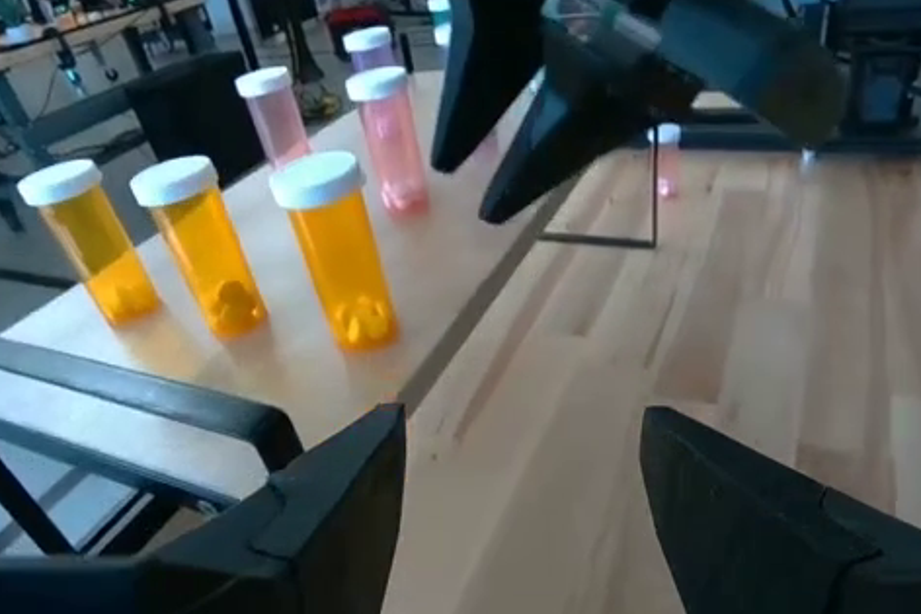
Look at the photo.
Horizontal and vertical move so the jaws point at the white cap @ (69, 178)?
A) 160 mm left, then 28 mm up B) 160 mm left, then 28 mm down C) 160 mm right, then 28 mm up D) 160 mm right, then 28 mm down
Answer: A
Is the fingertip distance to the light pink bottle @ (264, 86) shorter than 600 mm?
A) Yes B) No
Answer: A
